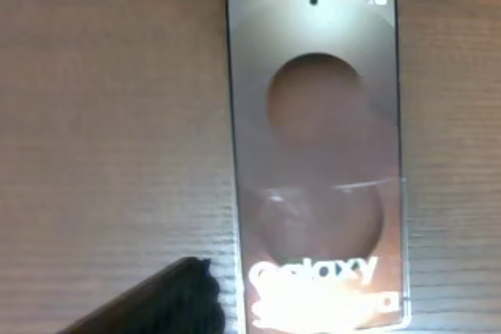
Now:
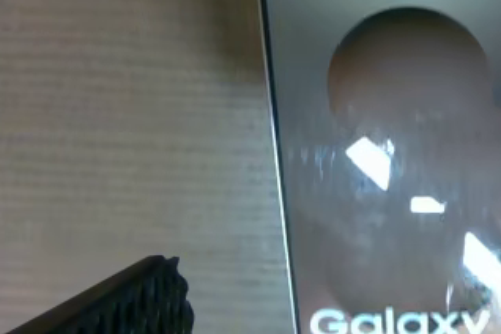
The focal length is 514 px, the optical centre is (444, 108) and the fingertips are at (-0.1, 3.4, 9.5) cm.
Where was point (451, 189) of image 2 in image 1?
[346, 171]
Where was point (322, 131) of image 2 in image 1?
[263, 134]
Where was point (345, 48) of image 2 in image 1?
[277, 79]
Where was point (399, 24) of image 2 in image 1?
[310, 63]
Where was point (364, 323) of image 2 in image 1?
[289, 271]
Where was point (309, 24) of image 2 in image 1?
[255, 65]
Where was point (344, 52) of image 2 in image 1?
[277, 82]
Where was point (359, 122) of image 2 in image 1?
[287, 127]
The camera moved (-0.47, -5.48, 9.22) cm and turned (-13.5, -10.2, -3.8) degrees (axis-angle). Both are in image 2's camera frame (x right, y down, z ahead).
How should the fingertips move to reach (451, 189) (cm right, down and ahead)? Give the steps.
Same point in image 1: (346, 171)
Lens distortion: small
Corrected for the turn = (346, 171) rotated by (13.5, 10.2, 3.8) degrees = (439, 46)
Shift in y = 46 - 189 = -143 px
Pixels from centre = 46 - 108 = -62 px
Depth = (focal length * move down - pixels from centre * move ahead) / shift = (514 * (-5.48) - (-62) * 9.22) / (-143) = (-2816.72 - (-571.64)) / (-143) = -2245.08 / (-143) = 15.7 cm
Right of the camera = (x - centre x) * depth / focal length = (451 - 444) * 15.7 / 514 = 0.2 cm
Down from the camera = (y - centre y) * depth / focal length = (189 - 108) * 15.7 / 514 = 2.5 cm
From the fingertips = (right, down, depth) - fingertips = (0.2, 2.5, 15.7) - (-0.1, 3.4, 9.5) = (0.3, -0.9, 6.2) cm
Between the fingers? no
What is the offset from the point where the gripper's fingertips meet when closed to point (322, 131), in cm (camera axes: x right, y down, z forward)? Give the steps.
Same point in image 1: (263, 134)
Lens distortion: small
Corrected for the turn = (263, 134) rotated by (13.5, 10.2, 3.8) degrees = (361, 4)
Shift in y = 4 - 131 = -127 px
Pixels from centre = 4 - 108 = -104 px
Depth = (focal length * move down - pixels from centre * move ahead) / shift = (514 * (-5.48) - (-104) * 9.22) / (-127) = (-2816.72 - (-958.88)) / (-127) = -1857.84 / (-127) = 14.6 cm
Right of the camera = (x - centre x) * depth / focal length = (322 - 444) * 14.6 / 514 = -3.5 cm
Down from the camera = (y - centre y) * depth / focal length = (131 - 108) * 14.6 / 514 = 0.7 cm
From the fingertips = (right, down, depth) - fingertips = (-3.5, 0.7, 14.6) - (-0.1, 3.4, 9.5) = (-3.4, -2.7, 5.1) cm
Between the fingers? no
